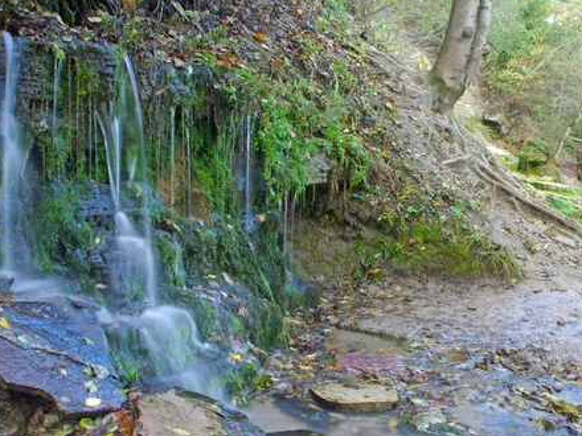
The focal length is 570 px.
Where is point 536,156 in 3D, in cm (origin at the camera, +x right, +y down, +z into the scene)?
(931, -235, 2195)

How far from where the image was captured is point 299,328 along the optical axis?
6.95 m

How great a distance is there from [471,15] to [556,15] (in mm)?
17942

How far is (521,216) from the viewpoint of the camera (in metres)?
10.8

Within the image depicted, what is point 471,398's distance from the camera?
516 centimetres

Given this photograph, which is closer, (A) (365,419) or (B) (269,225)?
(A) (365,419)

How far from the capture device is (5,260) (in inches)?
193

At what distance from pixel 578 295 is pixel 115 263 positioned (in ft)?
21.6

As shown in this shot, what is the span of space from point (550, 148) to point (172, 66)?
71.9ft

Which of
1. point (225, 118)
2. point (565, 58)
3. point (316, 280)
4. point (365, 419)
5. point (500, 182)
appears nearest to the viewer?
point (365, 419)

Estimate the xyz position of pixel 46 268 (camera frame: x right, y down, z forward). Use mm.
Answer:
(-2230, 465, 5076)

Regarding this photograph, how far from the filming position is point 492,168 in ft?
37.8

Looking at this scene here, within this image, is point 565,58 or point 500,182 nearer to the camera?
point 500,182

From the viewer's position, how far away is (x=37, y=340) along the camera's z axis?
3853mm

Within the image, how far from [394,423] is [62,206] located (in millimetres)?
3586

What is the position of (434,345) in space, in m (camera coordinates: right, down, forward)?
(1.60, 1.43, 6.44)

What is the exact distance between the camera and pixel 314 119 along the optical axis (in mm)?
8465

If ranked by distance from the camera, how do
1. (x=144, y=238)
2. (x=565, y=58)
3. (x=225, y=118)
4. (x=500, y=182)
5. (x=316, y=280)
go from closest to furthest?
1. (x=144, y=238)
2. (x=225, y=118)
3. (x=316, y=280)
4. (x=500, y=182)
5. (x=565, y=58)

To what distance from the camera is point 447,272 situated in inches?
341

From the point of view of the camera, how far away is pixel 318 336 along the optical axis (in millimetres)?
6740

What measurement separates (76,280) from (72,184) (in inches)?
40.5

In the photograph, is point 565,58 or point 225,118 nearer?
point 225,118

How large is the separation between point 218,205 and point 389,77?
19.8ft
